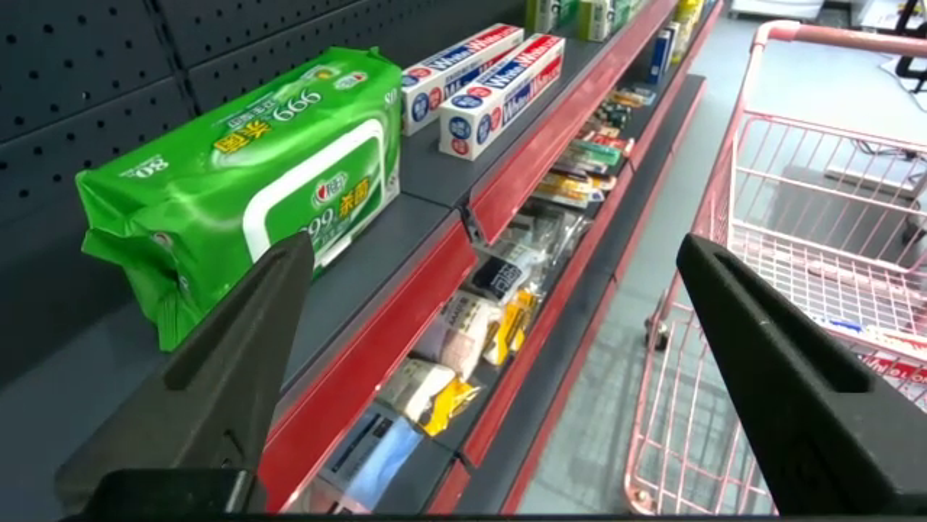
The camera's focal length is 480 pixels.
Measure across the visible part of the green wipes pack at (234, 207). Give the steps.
Physical size: about 19.1 cm
Opposite edges: (117, 266), (400, 125)
Apparent size = sqrt((400 - 117)^2 + (266 - 125)^2) = 316 px
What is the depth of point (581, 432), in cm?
122.1
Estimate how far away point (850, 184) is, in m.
2.022
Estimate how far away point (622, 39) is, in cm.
65.9
